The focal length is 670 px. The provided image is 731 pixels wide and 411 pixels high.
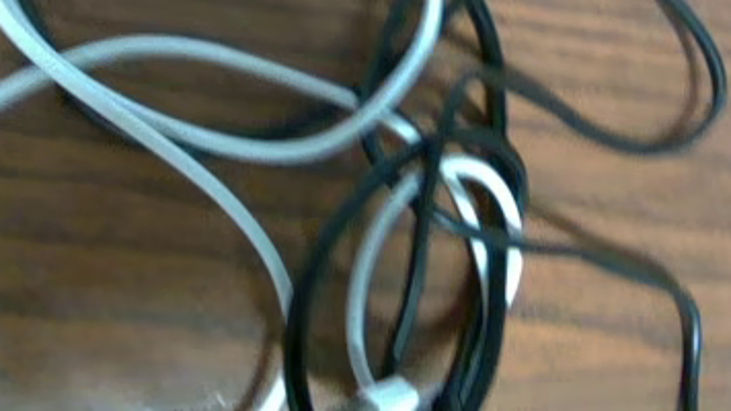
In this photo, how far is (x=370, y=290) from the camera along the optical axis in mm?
152

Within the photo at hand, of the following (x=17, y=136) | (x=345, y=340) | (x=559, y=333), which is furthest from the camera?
(x=559, y=333)

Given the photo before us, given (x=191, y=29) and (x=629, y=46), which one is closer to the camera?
(x=191, y=29)

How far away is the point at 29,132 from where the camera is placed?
0.127 metres

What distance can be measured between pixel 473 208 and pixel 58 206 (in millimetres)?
91

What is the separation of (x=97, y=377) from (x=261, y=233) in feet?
0.145

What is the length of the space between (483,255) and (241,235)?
0.058 m

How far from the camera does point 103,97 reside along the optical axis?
0.413 feet

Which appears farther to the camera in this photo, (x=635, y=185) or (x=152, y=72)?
(x=635, y=185)

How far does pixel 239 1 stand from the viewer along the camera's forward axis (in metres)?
0.144

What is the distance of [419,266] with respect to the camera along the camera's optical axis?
0.153m

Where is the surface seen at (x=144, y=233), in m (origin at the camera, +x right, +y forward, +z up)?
(-0.046, 0.135, -0.006)

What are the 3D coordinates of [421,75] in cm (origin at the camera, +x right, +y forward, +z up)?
(1.3, 15.9, 3.1)

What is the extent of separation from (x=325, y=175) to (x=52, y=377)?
0.230ft

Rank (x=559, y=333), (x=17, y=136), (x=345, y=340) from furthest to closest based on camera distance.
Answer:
1. (x=559, y=333)
2. (x=345, y=340)
3. (x=17, y=136)

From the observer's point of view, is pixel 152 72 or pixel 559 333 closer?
pixel 152 72

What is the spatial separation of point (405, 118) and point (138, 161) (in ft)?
0.196

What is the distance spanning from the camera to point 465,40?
0.164 metres

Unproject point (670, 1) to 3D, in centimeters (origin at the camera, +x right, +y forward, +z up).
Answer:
(8.1, 18.6, 5.5)

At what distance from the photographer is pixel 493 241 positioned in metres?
0.159

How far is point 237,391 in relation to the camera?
14.0 centimetres

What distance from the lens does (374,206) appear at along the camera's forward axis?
0.153 meters
